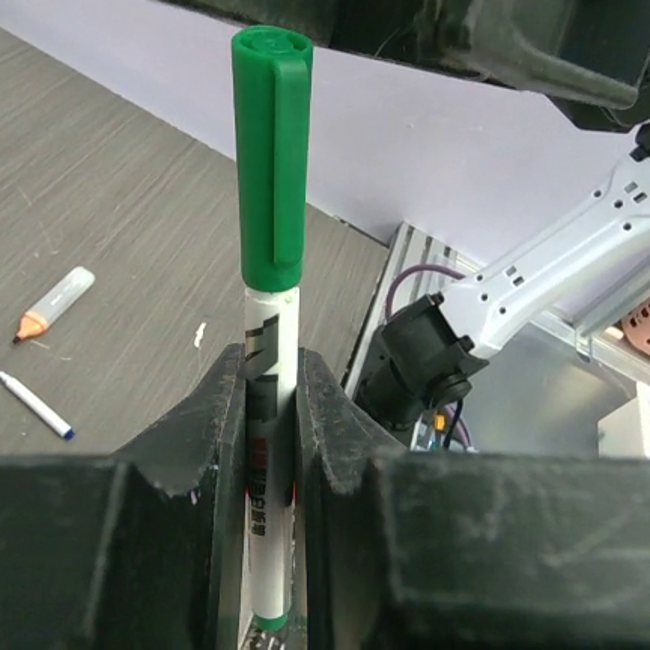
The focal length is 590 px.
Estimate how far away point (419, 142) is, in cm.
75.1
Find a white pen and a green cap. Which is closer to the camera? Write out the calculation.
White pen: at (12, 385), depth ~ 48.5 cm
Green cap: at (270, 56), depth ~ 8.3 cm
Comparison: 8.3 < 48.5
Closer: green cap
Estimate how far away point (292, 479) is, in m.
0.126
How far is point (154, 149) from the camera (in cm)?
74.8
